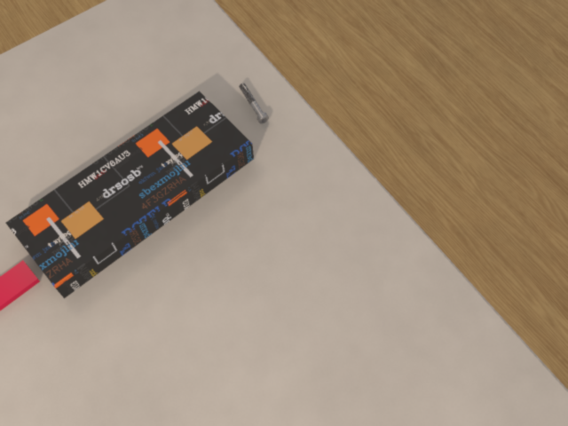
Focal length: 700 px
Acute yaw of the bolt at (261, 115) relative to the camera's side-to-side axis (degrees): 62
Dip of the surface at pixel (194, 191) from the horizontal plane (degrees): 89
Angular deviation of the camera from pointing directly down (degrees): 27
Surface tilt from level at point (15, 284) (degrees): 0
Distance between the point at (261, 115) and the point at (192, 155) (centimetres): 5.9
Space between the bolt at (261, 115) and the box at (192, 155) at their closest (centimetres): 2.0
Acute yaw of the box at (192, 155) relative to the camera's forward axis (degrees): 51
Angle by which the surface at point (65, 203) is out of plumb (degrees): 90
